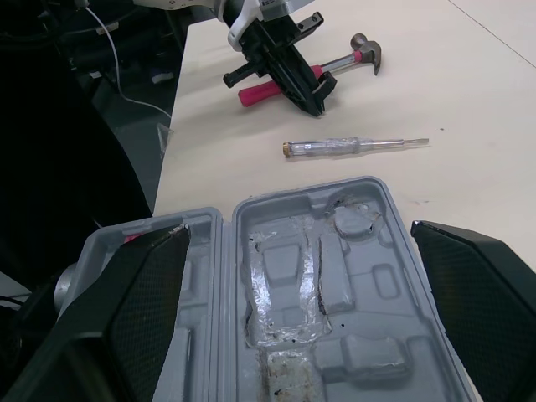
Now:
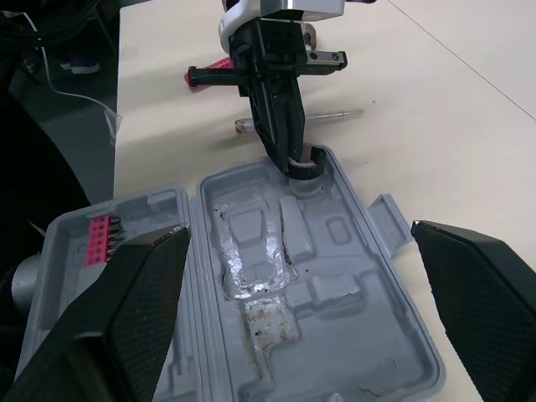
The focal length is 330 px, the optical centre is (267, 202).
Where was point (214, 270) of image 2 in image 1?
[239, 311]
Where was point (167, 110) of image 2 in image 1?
[217, 127]
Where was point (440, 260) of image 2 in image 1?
on the gripper
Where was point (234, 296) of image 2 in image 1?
[256, 342]
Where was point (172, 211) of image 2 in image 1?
[205, 236]
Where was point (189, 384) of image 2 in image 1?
out of view
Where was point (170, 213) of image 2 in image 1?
[203, 237]
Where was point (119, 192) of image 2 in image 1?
[159, 210]
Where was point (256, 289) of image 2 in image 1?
[283, 337]
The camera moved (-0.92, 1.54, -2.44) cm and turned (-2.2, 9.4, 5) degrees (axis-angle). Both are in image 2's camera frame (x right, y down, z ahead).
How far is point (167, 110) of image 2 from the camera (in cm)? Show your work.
Same point in image 1: (217, 127)
Lens distortion: small
Without the rotation = (217, 127) rotated by (2.2, -9.4, -5) degrees = (152, 117)
Parallax in x = 152 - 167 = -15 px
Pixels from centre = 152 - 267 = -115 px
Depth = (focal length * move right - pixels from centre * move ahead) / parallax = (330 * (-0.92) - (-115) * (-2.44)) / (-15) = (-303.6 - 280.6) / (-15) = -584.2 / (-15) = 38.9 cm
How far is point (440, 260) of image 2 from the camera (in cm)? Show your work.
Same point in image 1: it moves with the camera, so can't triangulate
Depth ~ 8.5 cm
